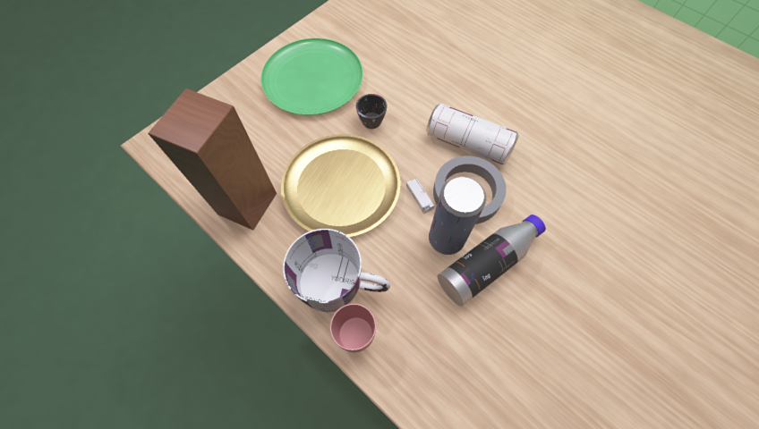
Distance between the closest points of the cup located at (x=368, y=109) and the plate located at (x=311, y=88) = 0.030 m
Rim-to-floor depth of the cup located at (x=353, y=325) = 0.057 m
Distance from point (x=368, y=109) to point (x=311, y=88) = 0.116 m
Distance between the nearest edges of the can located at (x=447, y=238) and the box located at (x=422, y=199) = 0.022 m
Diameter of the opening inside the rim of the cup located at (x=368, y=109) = 0.044 m
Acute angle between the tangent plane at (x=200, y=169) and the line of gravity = 0 deg
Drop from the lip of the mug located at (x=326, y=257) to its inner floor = 0.075 m
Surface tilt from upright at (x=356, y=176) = 90 deg
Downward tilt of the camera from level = 65 deg
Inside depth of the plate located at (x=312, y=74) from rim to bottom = 0.012 m
